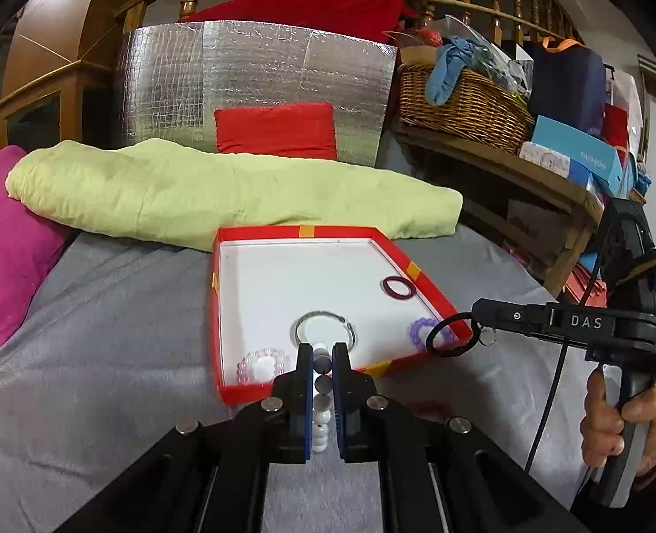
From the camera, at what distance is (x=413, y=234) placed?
1.753 feet

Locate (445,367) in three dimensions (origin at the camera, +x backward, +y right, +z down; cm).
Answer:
(-26.1, 12.9, 10.8)

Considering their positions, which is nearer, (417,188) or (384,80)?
(417,188)

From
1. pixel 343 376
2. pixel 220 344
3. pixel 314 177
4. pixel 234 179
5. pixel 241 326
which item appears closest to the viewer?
pixel 343 376

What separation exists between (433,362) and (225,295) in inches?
9.85

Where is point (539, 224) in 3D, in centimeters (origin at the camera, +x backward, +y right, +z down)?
(-70.2, 71.3, -15.1)

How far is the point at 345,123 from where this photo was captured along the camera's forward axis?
936 mm

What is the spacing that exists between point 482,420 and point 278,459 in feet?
0.78

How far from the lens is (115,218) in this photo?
11.33 inches

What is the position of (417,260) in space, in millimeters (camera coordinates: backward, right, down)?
(-467, 161, -11)

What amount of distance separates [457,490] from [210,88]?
1.05 meters

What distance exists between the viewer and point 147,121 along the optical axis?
697mm

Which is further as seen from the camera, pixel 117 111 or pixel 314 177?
pixel 117 111

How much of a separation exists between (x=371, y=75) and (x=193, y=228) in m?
0.90

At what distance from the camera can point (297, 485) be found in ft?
0.48

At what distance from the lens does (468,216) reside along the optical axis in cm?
97.3

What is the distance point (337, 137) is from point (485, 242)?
2.203 feet

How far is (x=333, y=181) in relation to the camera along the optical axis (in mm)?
516

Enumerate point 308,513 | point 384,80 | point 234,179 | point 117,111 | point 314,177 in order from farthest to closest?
point 384,80, point 117,111, point 314,177, point 234,179, point 308,513

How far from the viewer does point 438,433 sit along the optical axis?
6.2 cm

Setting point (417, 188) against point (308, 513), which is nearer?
point (308, 513)

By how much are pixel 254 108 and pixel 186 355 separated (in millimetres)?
856

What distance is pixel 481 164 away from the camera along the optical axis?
25.62 inches
